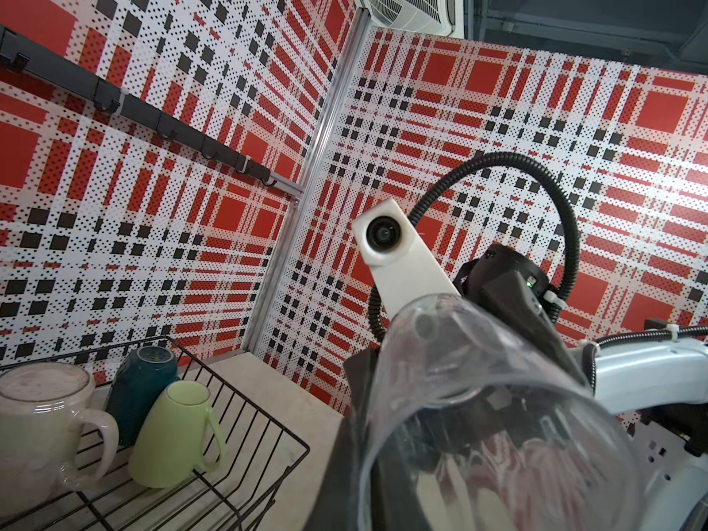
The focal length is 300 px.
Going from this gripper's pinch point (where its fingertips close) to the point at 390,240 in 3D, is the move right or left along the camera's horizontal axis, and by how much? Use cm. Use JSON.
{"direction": "right", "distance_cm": 2.0}

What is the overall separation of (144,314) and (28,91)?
0.389 meters

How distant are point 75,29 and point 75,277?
330 mm

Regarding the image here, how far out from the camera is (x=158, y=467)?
1.305 ft

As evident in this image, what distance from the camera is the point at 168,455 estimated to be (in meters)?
0.399

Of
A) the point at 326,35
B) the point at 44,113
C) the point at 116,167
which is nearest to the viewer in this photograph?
the point at 44,113

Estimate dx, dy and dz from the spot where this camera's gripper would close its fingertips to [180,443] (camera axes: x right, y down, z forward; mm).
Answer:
(-231, 169, 309)

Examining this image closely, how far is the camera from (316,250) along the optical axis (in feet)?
2.832

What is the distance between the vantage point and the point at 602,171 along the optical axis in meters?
0.606

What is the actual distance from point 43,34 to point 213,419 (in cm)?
48.4

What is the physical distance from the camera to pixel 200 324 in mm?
758

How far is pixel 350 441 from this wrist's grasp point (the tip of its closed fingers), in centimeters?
1.8

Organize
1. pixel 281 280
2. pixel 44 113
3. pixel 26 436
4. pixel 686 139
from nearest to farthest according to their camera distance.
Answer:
pixel 26 436
pixel 44 113
pixel 686 139
pixel 281 280

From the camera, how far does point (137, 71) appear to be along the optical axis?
446 millimetres

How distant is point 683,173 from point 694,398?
0.506 meters

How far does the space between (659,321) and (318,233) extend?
783 millimetres

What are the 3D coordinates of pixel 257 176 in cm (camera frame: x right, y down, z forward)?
(-21.2, -18.4, 66.7)

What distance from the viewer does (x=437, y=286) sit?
7.36 inches

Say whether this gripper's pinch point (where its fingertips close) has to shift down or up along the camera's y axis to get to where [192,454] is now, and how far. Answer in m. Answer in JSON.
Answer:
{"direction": "down", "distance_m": 0.191}

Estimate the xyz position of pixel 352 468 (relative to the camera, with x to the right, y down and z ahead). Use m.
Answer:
(0.000, 0.043, 0.068)

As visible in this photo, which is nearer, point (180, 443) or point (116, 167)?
point (180, 443)

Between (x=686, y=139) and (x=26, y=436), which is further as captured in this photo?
(x=686, y=139)

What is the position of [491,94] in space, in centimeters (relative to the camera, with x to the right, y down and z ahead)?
(33.0, -38.2, 69.6)

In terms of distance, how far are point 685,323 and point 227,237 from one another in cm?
97.0

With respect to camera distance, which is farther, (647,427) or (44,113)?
(44,113)

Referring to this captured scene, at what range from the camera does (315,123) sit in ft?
2.700

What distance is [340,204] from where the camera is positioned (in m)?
0.839
